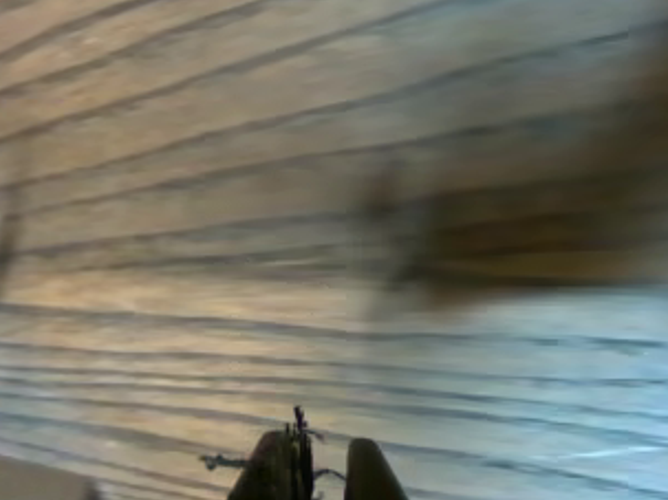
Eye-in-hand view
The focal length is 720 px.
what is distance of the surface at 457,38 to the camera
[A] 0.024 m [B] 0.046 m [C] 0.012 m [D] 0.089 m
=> D
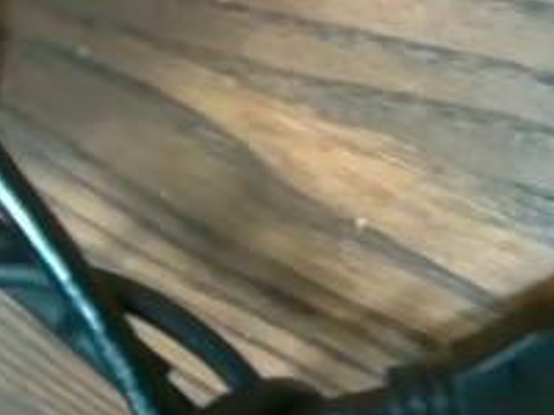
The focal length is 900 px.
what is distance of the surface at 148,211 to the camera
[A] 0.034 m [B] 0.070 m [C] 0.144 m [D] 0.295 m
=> C
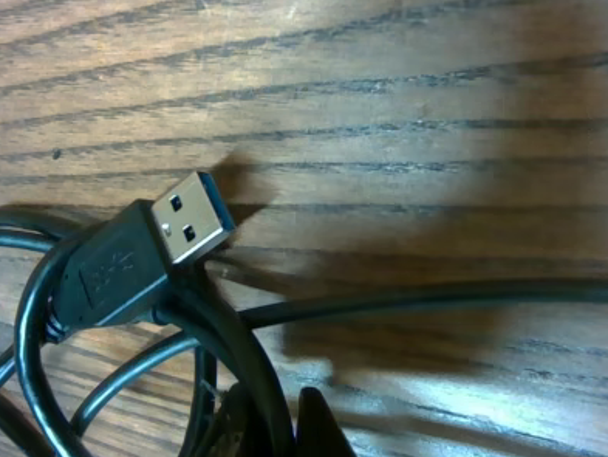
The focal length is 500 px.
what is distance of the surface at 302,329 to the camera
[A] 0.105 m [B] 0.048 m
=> A
